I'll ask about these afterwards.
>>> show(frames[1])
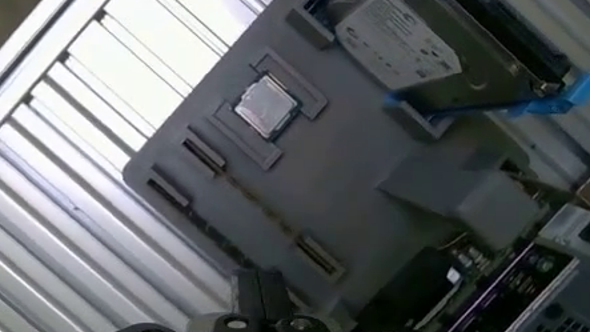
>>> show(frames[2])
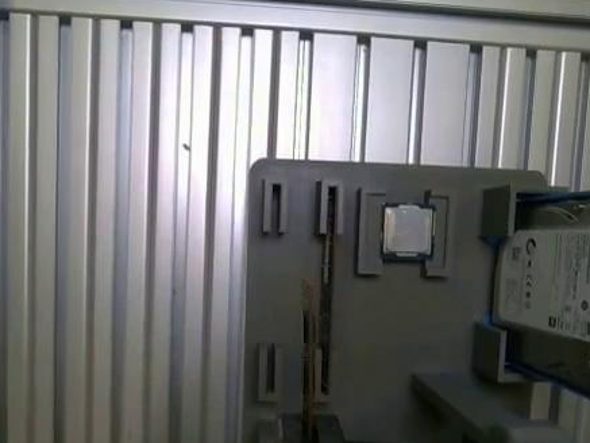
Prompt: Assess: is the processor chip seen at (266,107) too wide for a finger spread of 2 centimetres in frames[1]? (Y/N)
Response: Y

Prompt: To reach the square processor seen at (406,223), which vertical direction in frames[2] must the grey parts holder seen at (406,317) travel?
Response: up

